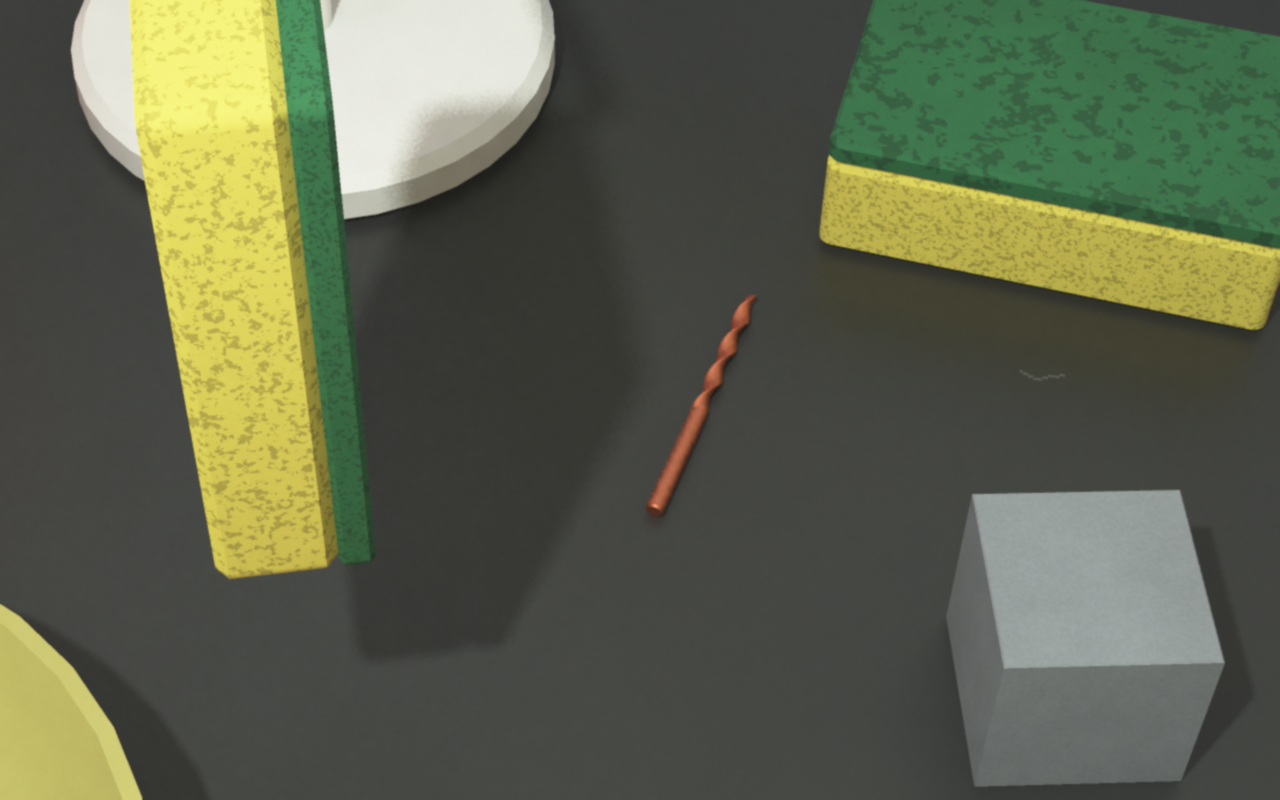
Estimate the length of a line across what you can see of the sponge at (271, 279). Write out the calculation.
Physical size ≈ 2.5 cm
Edges: (165, 291), (348, 272)
Apparent size = √((348 - 165)² + (291 - 272)²) = 184 px
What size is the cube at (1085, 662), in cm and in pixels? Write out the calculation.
Physical size ≈ 5.7 cm
Edges: (1081, 492), (1089, 783)
Apparent size = √((1089 - 1081)² + (783 - 492)²) = 291 px
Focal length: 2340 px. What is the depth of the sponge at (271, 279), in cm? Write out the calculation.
Depth = focal length × physical size / apparent size = 2340 × 2.5 / 184 = 31.8 cm
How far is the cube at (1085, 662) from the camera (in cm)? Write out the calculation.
Depth = focal length × physical size / apparent size = 2340 × 5.7 / 291 = 45.8 cm
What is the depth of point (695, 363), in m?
0.525
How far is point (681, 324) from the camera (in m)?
0.533
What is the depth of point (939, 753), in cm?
45.8
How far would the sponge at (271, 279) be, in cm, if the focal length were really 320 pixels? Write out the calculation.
Depth = focal length × physical size / apparent size = 320 × 2.5 / 184 = 4.3 cm
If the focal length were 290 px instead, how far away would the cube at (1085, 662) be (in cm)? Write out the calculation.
Depth = focal length × physical size / apparent size = 290 × 5.7 / 291 = 5.7 cm
